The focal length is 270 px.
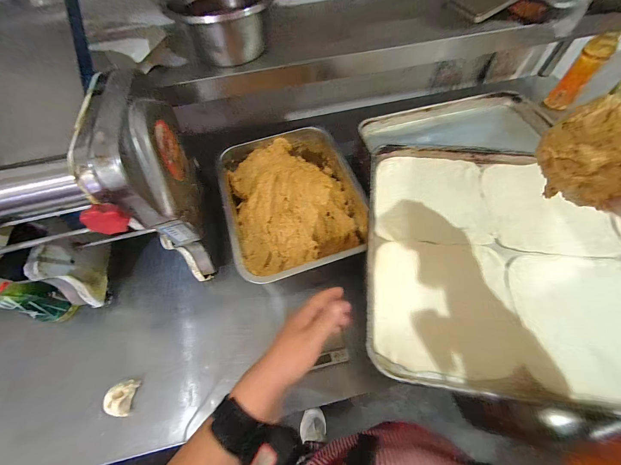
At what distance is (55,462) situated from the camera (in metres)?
0.68

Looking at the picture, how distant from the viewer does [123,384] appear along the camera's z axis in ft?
1.59

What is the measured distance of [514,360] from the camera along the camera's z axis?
0.34 metres

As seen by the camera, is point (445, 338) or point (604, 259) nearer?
point (445, 338)

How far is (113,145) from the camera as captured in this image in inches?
12.21

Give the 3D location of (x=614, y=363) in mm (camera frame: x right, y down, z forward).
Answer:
(381, 165, 335)

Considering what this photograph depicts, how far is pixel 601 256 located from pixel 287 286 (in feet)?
1.74

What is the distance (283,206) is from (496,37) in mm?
898

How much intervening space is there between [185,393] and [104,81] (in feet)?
3.54

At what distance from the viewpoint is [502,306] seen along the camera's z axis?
0.37m

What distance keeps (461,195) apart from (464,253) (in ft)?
0.38

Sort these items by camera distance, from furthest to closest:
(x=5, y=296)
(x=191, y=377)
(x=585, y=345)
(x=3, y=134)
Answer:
(x=191, y=377) → (x=5, y=296) → (x=3, y=134) → (x=585, y=345)

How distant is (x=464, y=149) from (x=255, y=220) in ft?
1.39

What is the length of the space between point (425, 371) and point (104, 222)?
42.9cm

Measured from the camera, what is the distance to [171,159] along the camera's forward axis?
1.333 feet

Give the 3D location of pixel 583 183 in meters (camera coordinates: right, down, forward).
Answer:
(0.271, -0.048, 0.265)

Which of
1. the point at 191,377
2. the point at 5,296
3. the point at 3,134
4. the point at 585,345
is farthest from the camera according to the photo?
the point at 191,377

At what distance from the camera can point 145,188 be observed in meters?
0.35

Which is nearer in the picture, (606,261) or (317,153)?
(606,261)

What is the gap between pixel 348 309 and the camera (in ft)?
1.24

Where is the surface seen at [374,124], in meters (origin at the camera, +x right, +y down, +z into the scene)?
(0.146, -0.247, 0.611)

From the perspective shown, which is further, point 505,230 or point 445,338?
point 505,230

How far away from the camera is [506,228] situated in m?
0.43
